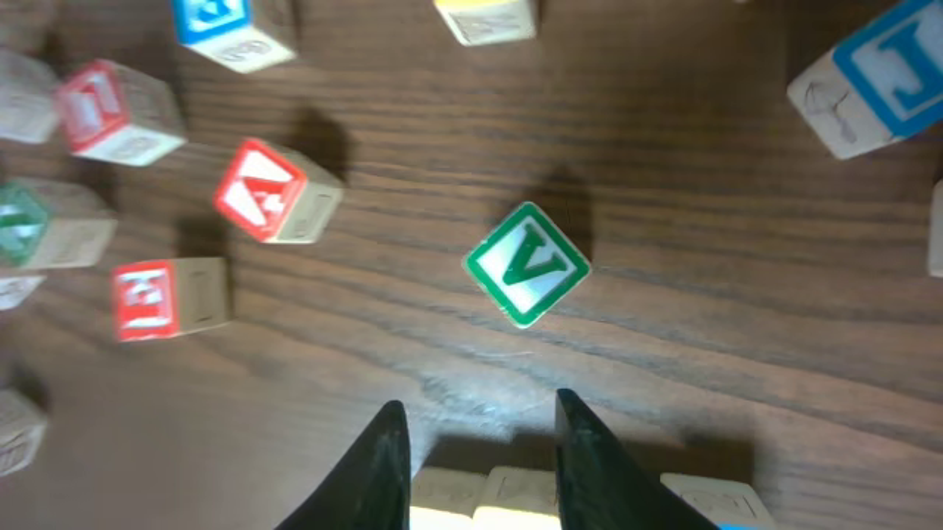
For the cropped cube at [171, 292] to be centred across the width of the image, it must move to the right.
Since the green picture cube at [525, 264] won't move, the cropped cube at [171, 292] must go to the right in the image to meet it.
